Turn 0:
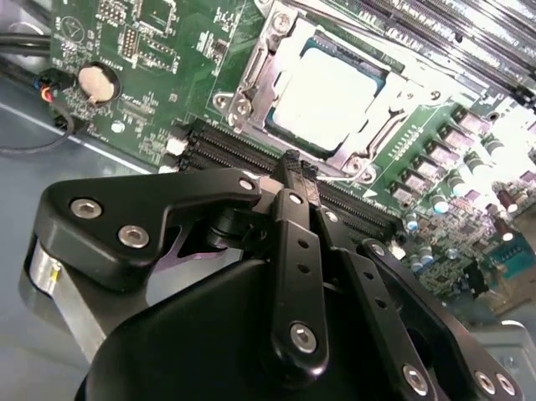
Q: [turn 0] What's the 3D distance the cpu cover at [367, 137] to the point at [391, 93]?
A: About 25 millimetres.
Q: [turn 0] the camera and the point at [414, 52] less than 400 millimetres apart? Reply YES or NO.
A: YES.
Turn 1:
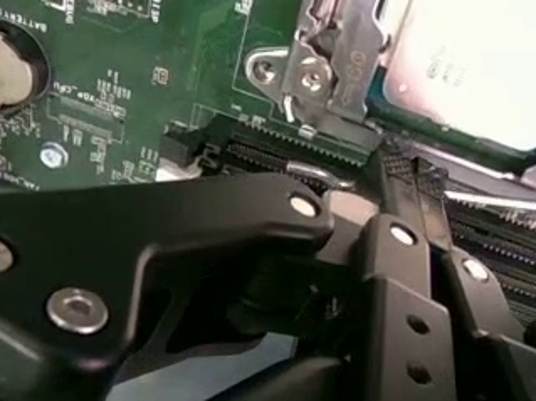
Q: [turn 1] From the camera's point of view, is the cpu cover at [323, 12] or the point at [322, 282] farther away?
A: The cpu cover at [323, 12].
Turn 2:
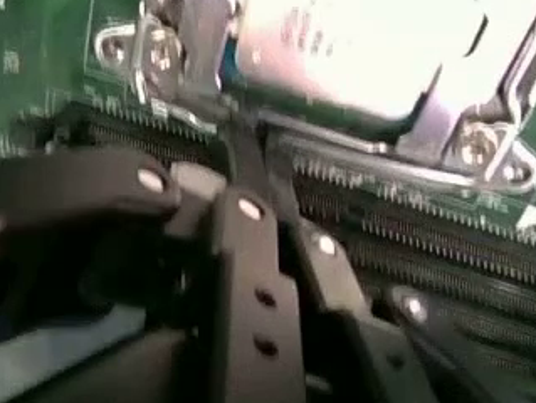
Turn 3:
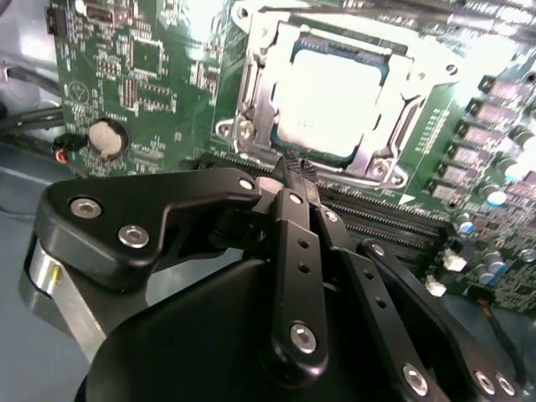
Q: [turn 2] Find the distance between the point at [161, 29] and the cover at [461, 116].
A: About 65 millimetres.
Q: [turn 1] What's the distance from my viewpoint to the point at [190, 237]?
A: About 93 millimetres.
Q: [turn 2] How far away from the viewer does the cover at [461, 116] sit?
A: About 143 millimetres.
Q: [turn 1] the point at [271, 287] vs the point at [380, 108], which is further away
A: The point at [380, 108].
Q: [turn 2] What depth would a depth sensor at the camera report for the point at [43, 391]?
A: About 68 millimetres.
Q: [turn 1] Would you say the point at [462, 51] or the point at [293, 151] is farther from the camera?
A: The point at [293, 151].
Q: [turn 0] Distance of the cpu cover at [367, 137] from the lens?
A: About 175 millimetres.
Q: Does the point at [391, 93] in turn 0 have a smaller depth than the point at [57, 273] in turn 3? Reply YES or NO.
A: NO.
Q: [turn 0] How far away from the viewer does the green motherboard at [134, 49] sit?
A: About 173 millimetres.
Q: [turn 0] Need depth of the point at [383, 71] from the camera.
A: About 155 millimetres.
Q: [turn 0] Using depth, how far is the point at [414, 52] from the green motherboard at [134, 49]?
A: About 139 millimetres.
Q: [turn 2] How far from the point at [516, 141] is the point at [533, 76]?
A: About 16 millimetres.
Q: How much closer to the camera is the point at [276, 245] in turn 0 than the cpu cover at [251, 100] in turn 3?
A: 71 millimetres.
